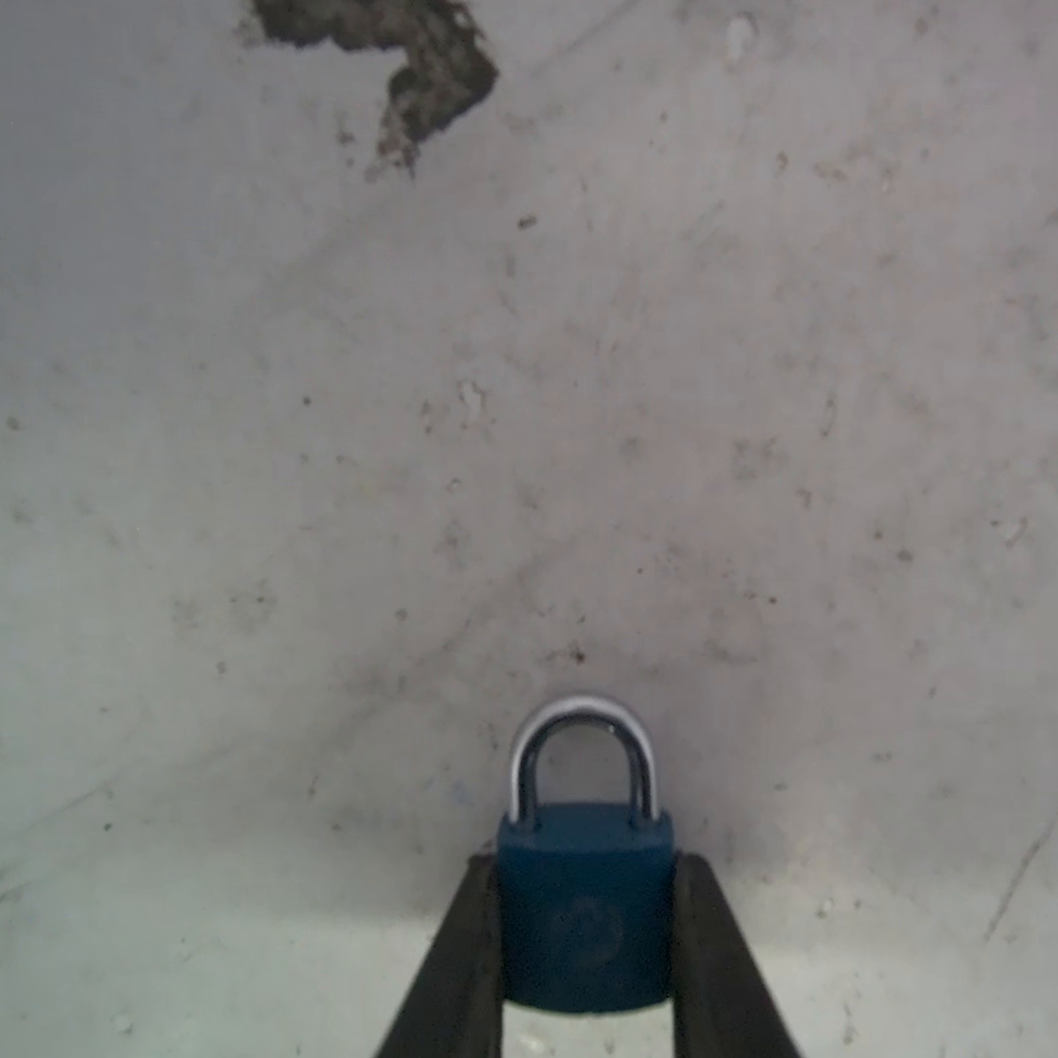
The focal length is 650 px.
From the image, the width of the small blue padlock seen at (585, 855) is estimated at 24 mm.
